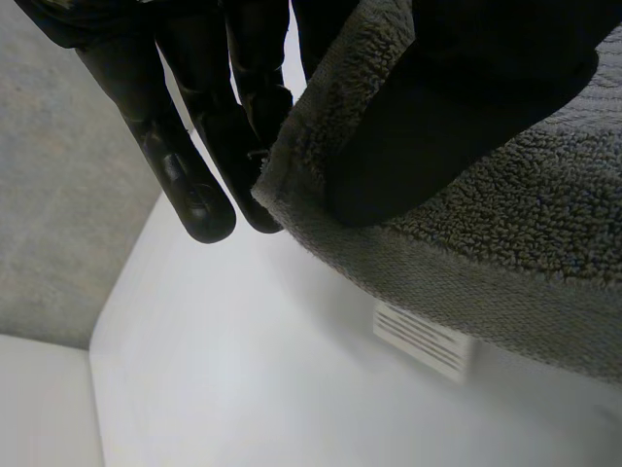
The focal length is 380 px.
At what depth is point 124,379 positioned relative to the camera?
1.346 feet

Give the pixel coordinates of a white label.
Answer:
(425,339)

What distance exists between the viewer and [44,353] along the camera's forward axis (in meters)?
0.502

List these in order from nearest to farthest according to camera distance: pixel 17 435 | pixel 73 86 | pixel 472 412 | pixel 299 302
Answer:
pixel 472 412 → pixel 299 302 → pixel 17 435 → pixel 73 86

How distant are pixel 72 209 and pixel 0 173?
0.287 feet

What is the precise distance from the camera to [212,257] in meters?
0.368

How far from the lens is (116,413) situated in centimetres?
39.5

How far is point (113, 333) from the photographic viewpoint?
1.633 ft

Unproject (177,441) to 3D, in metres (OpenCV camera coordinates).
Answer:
(-0.104, 0.157, 0.291)

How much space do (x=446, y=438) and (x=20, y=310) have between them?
581 millimetres

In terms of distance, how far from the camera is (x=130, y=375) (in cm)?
40.4

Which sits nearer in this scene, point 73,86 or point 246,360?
point 246,360

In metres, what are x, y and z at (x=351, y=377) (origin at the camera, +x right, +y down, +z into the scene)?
(0.020, 0.072, 0.193)

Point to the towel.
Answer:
(505, 244)

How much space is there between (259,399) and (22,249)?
44.6 cm

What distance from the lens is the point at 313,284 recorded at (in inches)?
9.64

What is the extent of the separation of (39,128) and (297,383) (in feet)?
1.581

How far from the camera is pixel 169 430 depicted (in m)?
0.306

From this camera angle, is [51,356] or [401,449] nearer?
[401,449]
